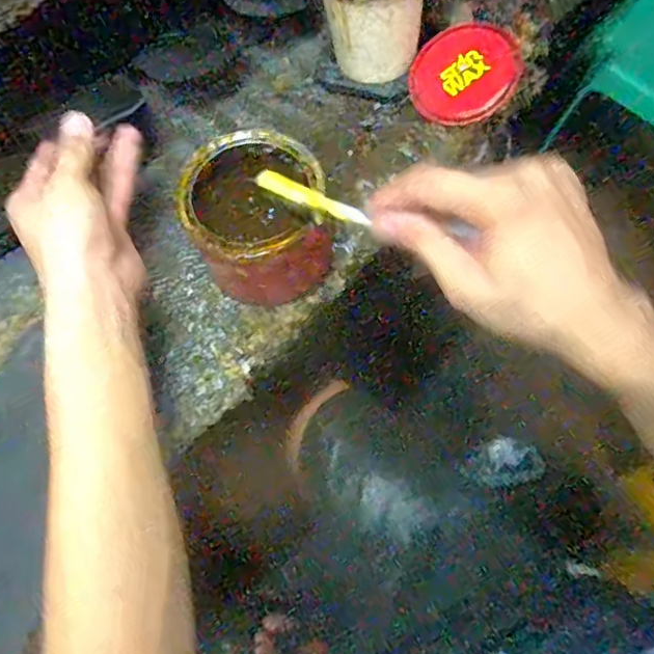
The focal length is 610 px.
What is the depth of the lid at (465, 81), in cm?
53.8
